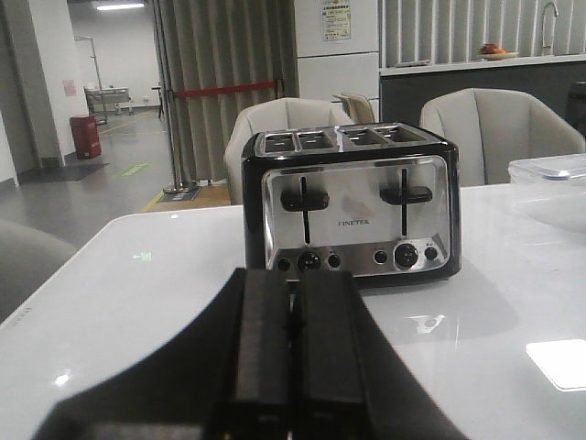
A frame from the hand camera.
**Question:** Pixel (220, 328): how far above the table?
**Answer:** Measured up from the table, pixel (220, 328) is at 8.8 inches.

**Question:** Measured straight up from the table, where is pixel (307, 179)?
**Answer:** Relative to the table, the height of pixel (307, 179) is 5.8 inches.

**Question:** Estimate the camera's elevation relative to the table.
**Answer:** The lens's height over the table is 10.6 inches.

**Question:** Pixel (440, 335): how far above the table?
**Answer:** Relative to the table, the height of pixel (440, 335) is 0.0 inches.

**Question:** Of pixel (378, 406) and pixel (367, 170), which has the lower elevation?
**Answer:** Of pixel (378, 406) and pixel (367, 170), pixel (367, 170) is lower.

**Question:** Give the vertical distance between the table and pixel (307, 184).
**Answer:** Pixel (307, 184) is 5.6 inches above the table.

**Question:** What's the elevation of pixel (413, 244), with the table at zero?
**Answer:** Relative to the table, the height of pixel (413, 244) is 2.3 inches.

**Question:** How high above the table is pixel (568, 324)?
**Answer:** Measured up from the table, pixel (568, 324) is at 0.0 inches.

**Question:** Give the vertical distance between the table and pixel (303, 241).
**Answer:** Pixel (303, 241) is 2.9 inches above the table.

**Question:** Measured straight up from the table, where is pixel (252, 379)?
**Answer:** Measured up from the table, pixel (252, 379) is at 8.6 inches.

